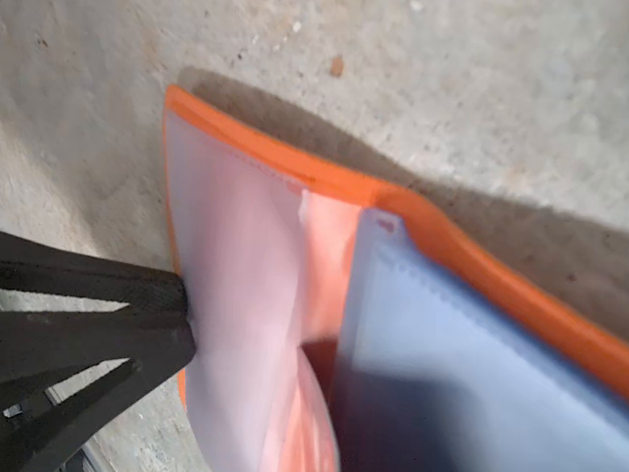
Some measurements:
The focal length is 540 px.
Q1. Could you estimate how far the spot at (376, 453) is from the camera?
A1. 10.0 cm

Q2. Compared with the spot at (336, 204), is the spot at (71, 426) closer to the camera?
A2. No

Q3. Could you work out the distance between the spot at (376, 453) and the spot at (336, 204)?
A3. 4.5 cm

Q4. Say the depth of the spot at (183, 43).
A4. 13.8 cm

